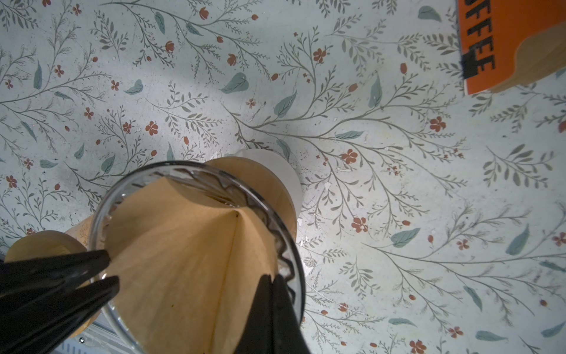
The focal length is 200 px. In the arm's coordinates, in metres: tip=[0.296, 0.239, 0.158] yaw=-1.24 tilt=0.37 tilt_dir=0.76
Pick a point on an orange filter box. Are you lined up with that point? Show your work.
Orange filter box: pixel (502, 46)
Going straight down, the gripper lands at: (291, 200)
Gap right in the image ≈ 0.167 m
Gap up in the image ≈ 0.135 m
Image right, in the arm's axes = (cos(yaw), sin(yaw)) = (cos(-1.24), sin(-1.24)) = (0.325, -0.946)
Image up, in the arm's axes = (-sin(yaw), cos(yaw)) = (0.946, 0.325)
Move = gap right * image right + gap up * image up = 0.167 * (0.325, -0.946) + 0.135 * (0.946, 0.325) = (0.182, -0.114) m
New position = tip + move = (0.296, 0.239) + (0.182, -0.114) = (0.478, 0.125) m
Length of the move = sqrt(0.182^2 + (-0.114)^2) = 0.215 m
Lined up (within 0.02 m)? 0.215 >= 0.02, so no
